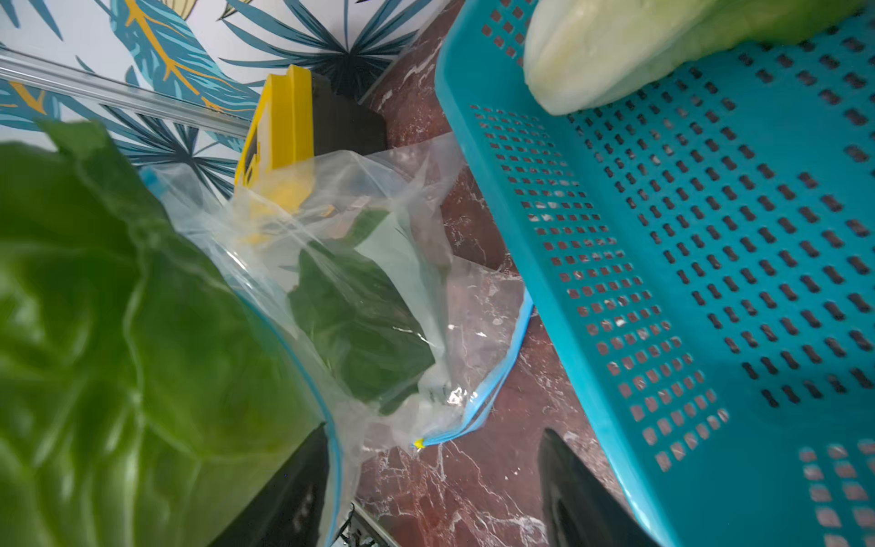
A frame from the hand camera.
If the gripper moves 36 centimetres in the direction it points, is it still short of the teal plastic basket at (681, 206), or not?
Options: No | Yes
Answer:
No
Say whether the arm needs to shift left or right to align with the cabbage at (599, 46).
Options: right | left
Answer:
right
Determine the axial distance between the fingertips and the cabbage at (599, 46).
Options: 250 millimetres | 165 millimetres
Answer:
165 millimetres
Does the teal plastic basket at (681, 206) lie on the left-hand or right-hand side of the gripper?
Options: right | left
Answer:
right
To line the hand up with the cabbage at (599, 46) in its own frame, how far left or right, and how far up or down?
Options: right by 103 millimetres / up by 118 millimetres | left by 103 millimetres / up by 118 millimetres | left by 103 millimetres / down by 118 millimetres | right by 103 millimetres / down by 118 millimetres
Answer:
right by 103 millimetres / up by 118 millimetres
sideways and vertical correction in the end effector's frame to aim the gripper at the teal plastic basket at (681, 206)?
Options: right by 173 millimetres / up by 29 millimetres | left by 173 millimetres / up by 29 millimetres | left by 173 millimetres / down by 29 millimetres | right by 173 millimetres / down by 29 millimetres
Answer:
right by 173 millimetres / up by 29 millimetres
